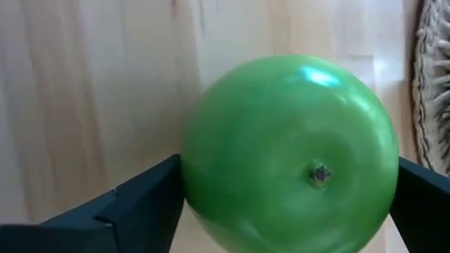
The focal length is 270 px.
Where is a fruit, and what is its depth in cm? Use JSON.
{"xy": [291, 146], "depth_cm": 7.4}
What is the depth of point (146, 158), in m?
0.11
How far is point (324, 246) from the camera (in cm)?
7.8
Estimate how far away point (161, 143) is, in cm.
11.7
